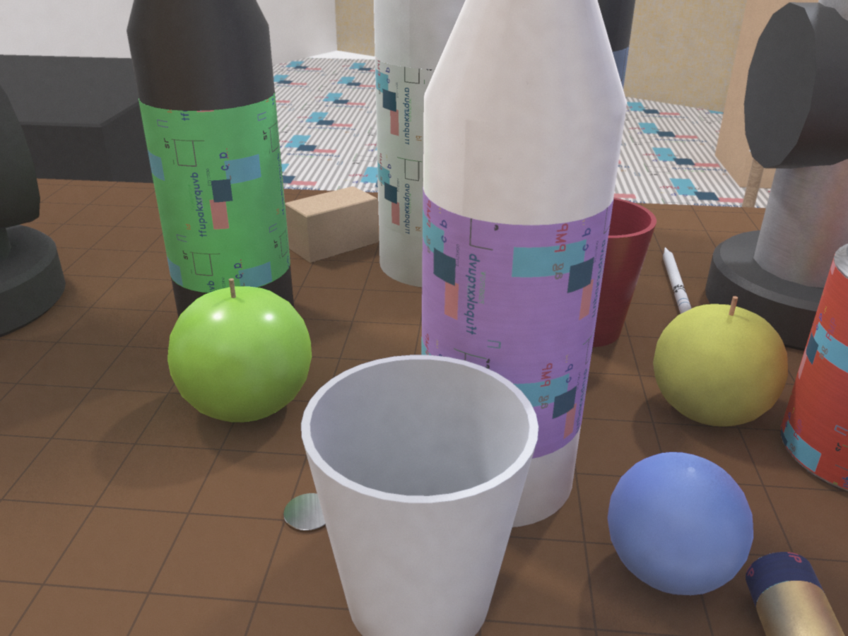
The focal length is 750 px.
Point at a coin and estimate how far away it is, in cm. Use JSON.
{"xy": [304, 514], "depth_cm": 34.8}
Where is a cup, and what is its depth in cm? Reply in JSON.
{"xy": [419, 453], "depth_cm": 31.4}
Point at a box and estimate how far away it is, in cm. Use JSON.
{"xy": [332, 223], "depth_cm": 57.9}
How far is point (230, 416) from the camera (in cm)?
38.7
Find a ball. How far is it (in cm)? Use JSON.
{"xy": [680, 523], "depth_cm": 28.3}
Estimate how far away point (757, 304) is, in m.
0.480
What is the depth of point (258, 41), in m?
0.404
